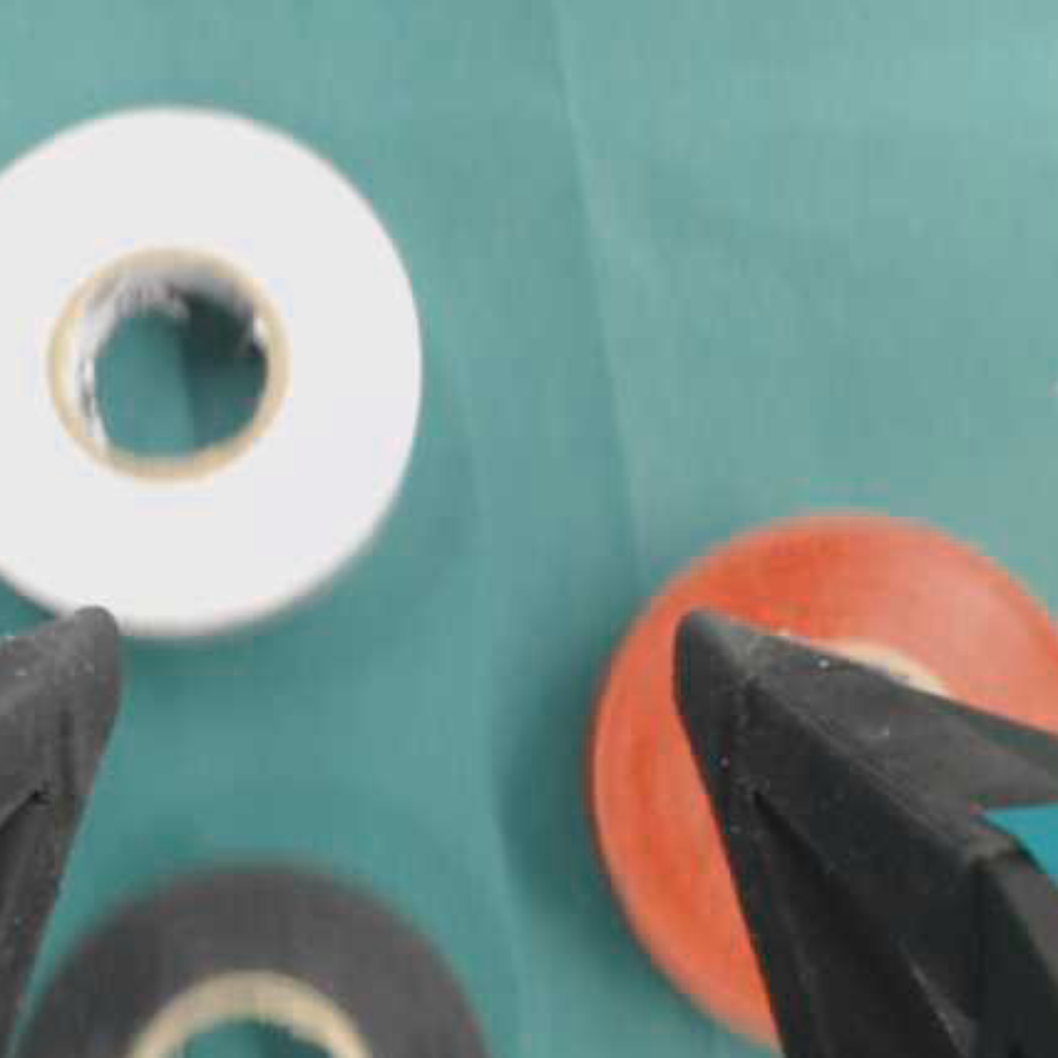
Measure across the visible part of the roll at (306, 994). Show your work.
Physical size ≈ 6.0 cm
Edge pixels: (46, 991), (463, 996)
Size in the image = √((463 − 46)² + (996 − 991)²) = 417 px
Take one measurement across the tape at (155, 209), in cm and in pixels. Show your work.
Physical size ≈ 7.8 cm
Edge pixels: (167, 110), (167, 634)
Size in the image = 634 − 110 = 524 px
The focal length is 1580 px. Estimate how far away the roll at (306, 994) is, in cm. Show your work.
Distance = focal length × physical size / size in the image = 1580 × 6.0 / 417 = 22.7 cm
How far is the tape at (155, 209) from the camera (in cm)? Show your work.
Distance = focal length × physical size / size in the image = 1580 × 7.8 / 524 = 23.5 cm
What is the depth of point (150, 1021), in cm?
22.5
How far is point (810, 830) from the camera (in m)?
0.122
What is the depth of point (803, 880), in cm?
13.5
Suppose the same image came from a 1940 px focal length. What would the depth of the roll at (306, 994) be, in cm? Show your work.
Distance = focal length × physical size / size in the image = 1940 × 6.0 / 417 = 27.9 cm
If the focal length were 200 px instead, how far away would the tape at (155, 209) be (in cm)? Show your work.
Distance = focal length × physical size / size in the image = 200 × 7.8 / 524 = 3.0 cm
